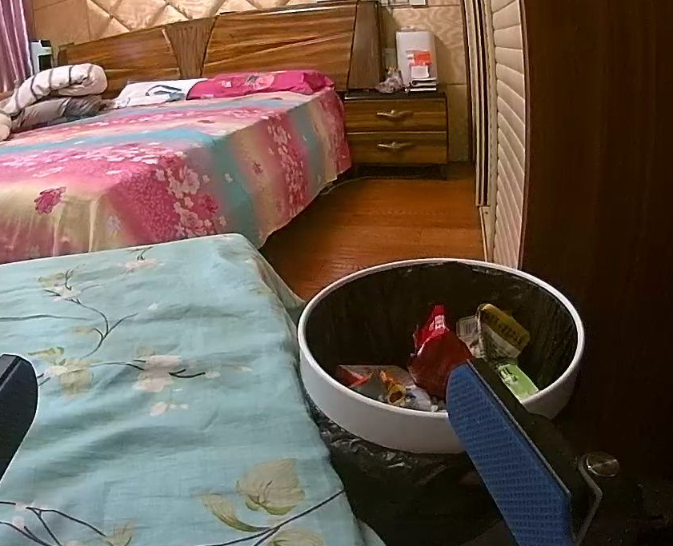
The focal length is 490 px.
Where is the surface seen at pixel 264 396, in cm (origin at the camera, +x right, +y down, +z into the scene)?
(-4.2, 7.6, 29.6)

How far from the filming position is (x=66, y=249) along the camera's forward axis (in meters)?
0.786

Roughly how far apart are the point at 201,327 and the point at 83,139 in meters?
1.138

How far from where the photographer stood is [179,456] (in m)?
0.251

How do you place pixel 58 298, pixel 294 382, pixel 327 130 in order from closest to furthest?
pixel 294 382
pixel 58 298
pixel 327 130

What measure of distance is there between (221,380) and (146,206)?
60.7 centimetres

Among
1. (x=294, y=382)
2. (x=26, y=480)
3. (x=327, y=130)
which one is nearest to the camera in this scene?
(x=26, y=480)

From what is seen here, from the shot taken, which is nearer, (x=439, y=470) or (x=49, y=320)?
(x=439, y=470)

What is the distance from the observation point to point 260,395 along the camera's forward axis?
298mm

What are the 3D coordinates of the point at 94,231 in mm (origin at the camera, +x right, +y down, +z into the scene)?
(-410, -67, 776)

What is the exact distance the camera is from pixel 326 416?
290 millimetres

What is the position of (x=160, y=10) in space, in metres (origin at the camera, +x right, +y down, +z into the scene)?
(-0.978, -1.529, 2.473)

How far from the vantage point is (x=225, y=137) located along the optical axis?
1.142 metres

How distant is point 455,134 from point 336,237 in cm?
109.6

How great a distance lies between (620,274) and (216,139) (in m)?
0.907

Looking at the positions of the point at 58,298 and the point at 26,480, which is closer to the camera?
the point at 26,480

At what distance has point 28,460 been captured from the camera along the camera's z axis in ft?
0.761

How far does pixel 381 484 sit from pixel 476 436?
18.4 centimetres

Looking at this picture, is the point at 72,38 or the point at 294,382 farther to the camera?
the point at 72,38

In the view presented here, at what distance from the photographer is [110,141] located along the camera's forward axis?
1.124 meters

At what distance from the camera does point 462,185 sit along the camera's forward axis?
6.946 feet

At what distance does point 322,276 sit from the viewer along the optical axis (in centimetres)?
143.4

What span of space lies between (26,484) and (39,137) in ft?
5.359
